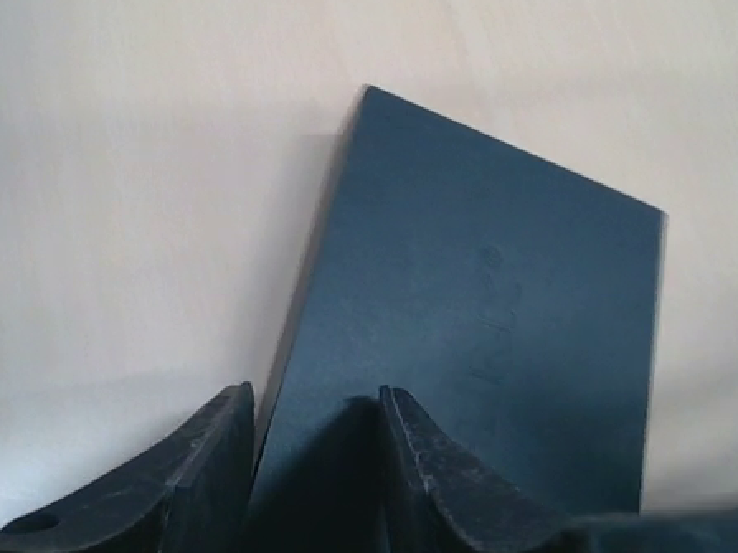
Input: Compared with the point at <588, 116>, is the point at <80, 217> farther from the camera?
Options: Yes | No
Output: No
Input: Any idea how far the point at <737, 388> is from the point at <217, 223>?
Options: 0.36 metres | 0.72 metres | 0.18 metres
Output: 0.18 metres
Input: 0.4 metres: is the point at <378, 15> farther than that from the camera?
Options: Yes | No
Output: No
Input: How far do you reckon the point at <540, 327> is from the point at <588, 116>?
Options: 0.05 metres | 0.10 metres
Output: 0.10 metres
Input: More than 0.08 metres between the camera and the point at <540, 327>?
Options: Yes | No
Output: Yes
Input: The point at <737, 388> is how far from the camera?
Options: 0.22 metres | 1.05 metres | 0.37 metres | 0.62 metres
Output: 0.22 metres
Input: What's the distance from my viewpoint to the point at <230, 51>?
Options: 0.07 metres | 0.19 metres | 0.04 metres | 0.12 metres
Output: 0.19 metres
